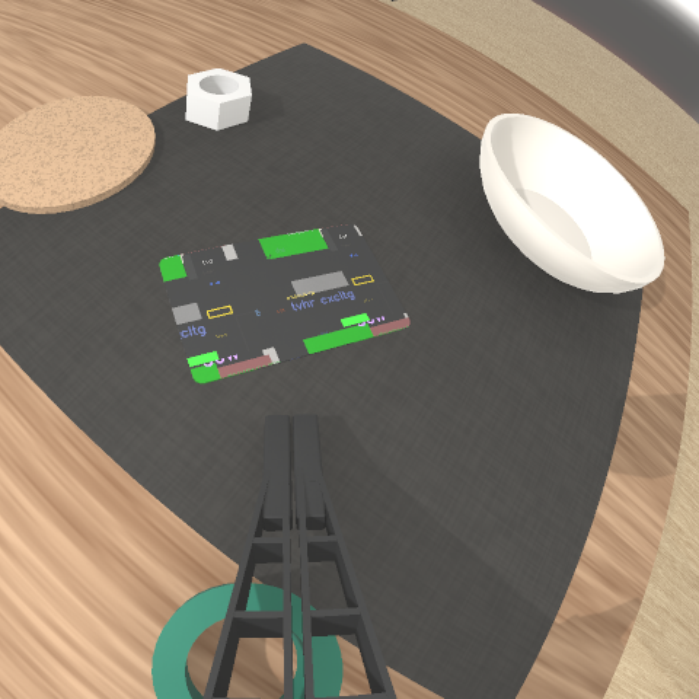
Along the line the hand is pointing, how far ahead of the fingertips does the coaster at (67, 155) lie (inches)? Digits only.
3.9
Quick one: lateral offset from the jaws to the bowl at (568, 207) (inches)?
6.6 to the right
Which is the shorter reach from the fingertips, the nut or the roll of tape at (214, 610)?
roll of tape
In a straight line, how far is the card from the fingertips (inches)? Digits only.
1.9
Along the gripper's pointing direction, how far is the fingertip plane from the bowl (inches)? Digits only.
5.2
How far must I translate sideways so my jaws align with the coaster (inches)?
4.0 to the left
Distance between end-effector fingertips and pixel (246, 118) (inches)? Digits only.
6.3
